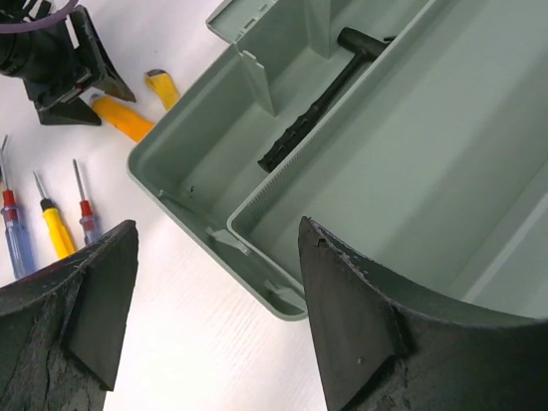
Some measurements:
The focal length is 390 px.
gripper to the toolbox seen at column 422, row 169: go left or go right? right
Determine the axial distance between the fingertips and the toolbox seen at column 422, row 169. [inches] 4.2
